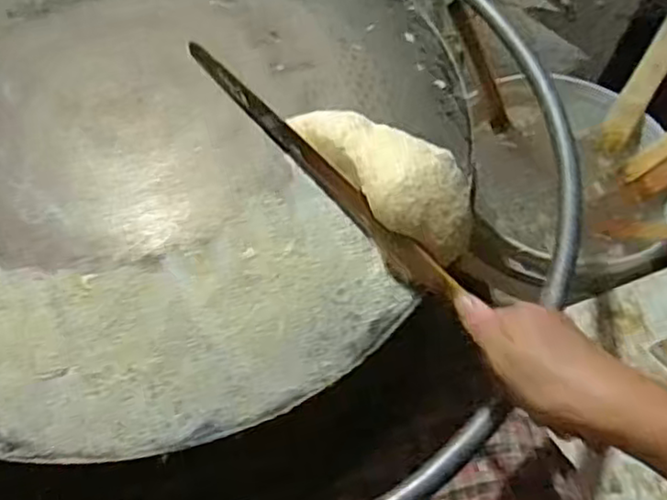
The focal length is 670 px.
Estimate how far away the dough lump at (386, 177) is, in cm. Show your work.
Endpoints: (311, 111), (459, 259)
Real size: about 16.1 cm
Size in the image = sqrt((459 - 311)^2 + (259 - 111)^2) = 209 px
Distance from the camera = focal length * real size / size in the image = 670 * 16.1 / 209 = 51.6 cm
